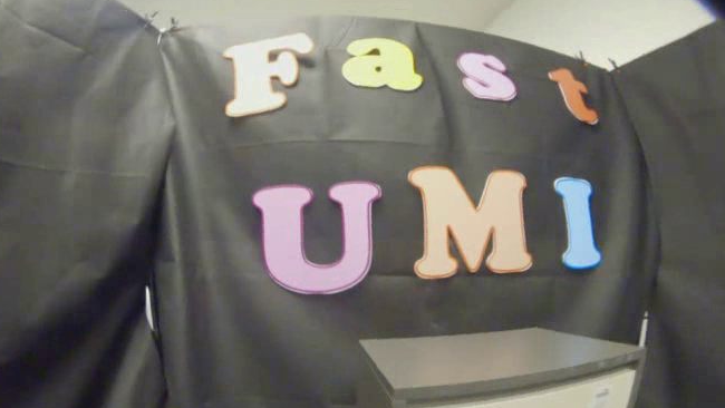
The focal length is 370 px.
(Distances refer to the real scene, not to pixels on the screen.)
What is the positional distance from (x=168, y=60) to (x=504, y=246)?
3.841ft

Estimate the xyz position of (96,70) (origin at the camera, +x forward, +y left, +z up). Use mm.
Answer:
(674, 607, 429)

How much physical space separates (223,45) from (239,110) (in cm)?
30.6

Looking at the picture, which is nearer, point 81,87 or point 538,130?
point 81,87

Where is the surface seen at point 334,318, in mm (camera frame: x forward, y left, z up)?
(843, 65, -315)

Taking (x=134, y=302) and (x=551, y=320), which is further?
(x=551, y=320)

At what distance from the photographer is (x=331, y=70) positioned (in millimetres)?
1024

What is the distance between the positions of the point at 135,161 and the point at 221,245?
334 mm

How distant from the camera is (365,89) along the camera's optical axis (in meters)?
1.02

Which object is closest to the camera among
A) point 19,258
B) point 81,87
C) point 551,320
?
point 19,258

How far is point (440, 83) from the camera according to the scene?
3.449 ft

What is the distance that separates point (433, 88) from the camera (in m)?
1.04

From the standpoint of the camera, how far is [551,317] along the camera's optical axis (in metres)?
0.92

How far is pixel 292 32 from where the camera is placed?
3.455 feet

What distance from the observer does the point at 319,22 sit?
1076mm

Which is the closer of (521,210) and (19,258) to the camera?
(19,258)

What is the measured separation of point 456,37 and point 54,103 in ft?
3.85

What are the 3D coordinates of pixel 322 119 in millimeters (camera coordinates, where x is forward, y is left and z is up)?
(978, 99, 267)

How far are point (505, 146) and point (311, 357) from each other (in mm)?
863

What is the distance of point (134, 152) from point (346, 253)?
0.61 meters

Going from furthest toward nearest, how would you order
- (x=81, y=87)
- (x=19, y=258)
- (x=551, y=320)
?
(x=551, y=320)
(x=81, y=87)
(x=19, y=258)

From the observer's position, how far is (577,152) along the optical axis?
1.06 meters

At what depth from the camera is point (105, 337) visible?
1.855 ft
